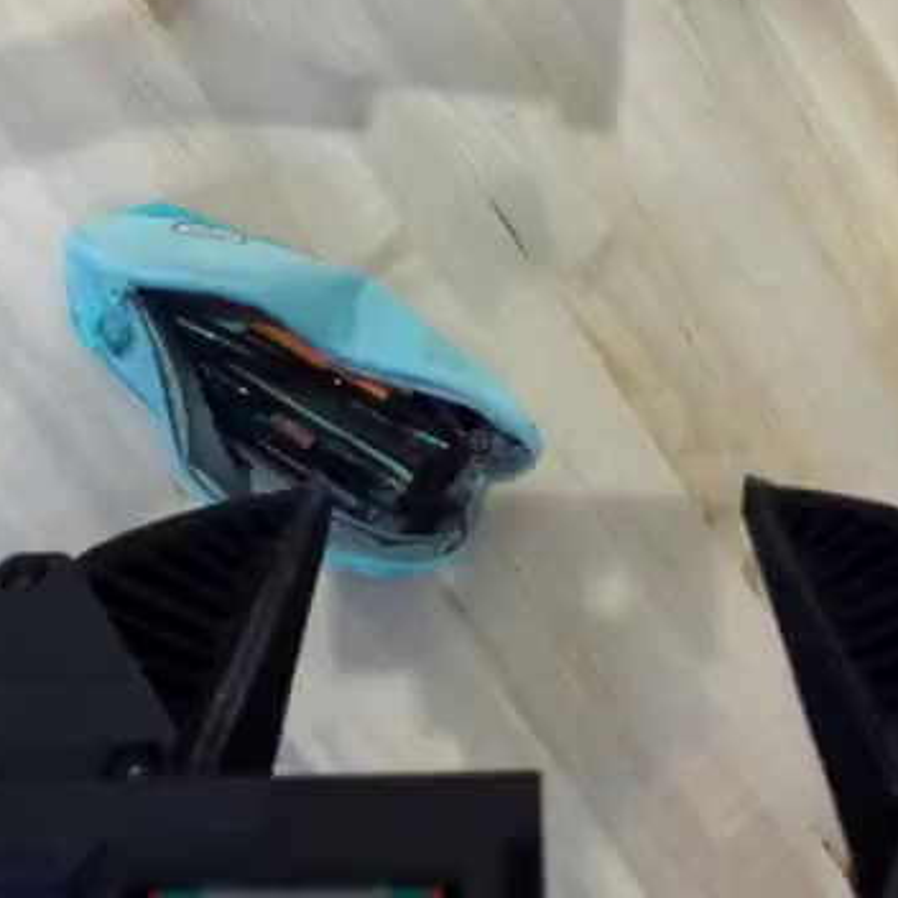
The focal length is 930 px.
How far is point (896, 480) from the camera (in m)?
0.51
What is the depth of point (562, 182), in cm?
49.1
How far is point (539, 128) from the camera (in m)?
0.49
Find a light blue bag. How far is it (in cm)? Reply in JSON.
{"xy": [292, 414], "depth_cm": 43.5}
